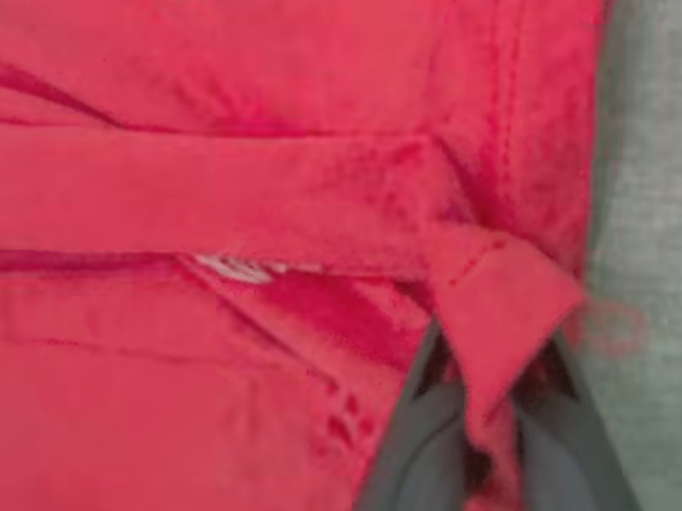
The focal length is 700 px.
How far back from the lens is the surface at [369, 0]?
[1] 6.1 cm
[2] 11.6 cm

[2]

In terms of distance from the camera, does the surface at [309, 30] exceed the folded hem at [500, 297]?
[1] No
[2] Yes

[2]

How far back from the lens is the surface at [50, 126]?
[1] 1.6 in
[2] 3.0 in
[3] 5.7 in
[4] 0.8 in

[3]

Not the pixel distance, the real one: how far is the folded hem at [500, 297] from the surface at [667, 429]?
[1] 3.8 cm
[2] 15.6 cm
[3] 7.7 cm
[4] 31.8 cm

[1]

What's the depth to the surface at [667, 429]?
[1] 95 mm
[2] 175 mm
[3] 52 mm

[1]

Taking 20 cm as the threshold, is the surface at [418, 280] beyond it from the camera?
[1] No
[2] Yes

[1]

